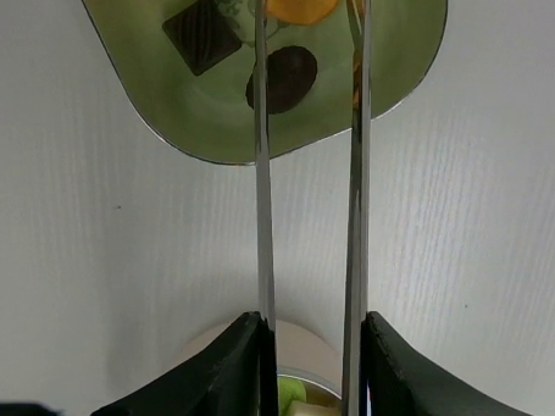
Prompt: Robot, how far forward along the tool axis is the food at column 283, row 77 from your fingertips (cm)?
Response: 13.1 centimeters

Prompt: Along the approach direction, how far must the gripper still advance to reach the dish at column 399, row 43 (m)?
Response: 0.139 meters

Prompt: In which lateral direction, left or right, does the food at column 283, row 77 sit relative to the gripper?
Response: left

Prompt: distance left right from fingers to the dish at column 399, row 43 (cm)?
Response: right by 4.0 centimeters

